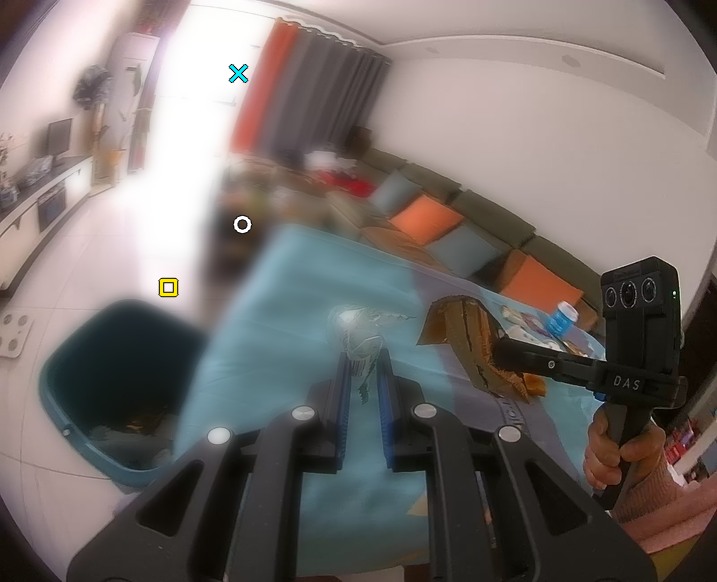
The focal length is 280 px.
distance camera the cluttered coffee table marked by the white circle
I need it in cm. Roughly 102.8 centimetres from the viewpoint.
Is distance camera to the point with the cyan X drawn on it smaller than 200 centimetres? No.
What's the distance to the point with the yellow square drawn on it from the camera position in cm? I'd say 125.4 centimetres.
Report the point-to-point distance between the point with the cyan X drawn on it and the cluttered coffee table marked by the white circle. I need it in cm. Best guess: 313.8 centimetres.
